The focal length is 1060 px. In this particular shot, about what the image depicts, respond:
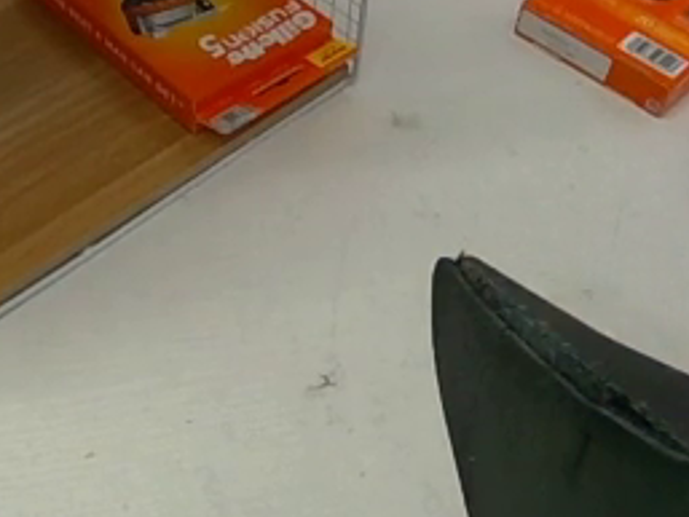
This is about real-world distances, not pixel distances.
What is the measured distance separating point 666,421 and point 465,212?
455 mm

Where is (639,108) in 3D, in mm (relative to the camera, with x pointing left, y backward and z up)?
(-160, -603, 84)

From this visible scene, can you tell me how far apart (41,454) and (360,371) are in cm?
14.4

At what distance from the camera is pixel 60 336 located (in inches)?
18.68

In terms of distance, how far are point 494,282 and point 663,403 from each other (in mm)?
37

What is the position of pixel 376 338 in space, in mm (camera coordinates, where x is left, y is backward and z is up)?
(-13, -493, -36)

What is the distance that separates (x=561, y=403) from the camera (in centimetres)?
10.4

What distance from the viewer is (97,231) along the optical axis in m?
0.50

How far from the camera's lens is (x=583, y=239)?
1.779 feet

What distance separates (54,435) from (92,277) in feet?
0.27

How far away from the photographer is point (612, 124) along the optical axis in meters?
0.59

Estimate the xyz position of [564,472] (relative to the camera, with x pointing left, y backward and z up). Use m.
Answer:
(-0.020, -0.104, -0.020)

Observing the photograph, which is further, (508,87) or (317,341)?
(508,87)

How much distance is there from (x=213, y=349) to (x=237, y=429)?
4.1cm

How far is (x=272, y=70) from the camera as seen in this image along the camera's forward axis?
1.783 ft

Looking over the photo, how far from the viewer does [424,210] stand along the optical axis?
54.4 cm

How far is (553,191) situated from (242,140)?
0.530 feet

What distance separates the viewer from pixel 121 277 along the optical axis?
49.8 centimetres

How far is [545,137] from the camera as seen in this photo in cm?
58.3
